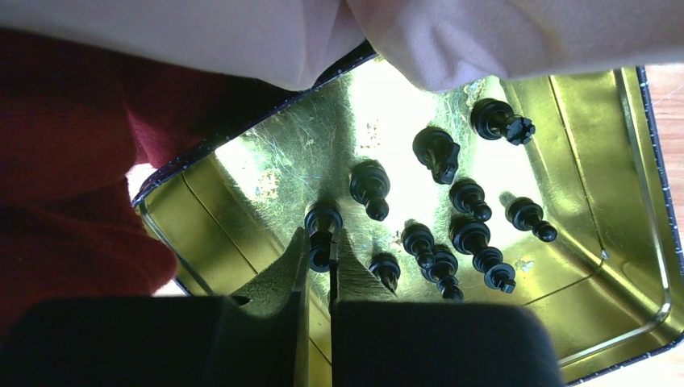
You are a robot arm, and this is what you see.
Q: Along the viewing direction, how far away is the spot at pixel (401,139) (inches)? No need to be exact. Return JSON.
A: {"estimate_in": 6}
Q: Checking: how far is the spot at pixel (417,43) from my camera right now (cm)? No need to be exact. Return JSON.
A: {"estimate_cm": 8}
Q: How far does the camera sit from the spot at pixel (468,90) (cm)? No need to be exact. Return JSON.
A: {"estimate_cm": 15}
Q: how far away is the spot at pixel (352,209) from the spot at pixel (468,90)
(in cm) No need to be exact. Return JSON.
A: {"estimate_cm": 8}
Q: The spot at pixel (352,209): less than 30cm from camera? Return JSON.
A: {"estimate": true}
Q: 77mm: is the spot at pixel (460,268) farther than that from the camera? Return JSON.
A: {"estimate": true}
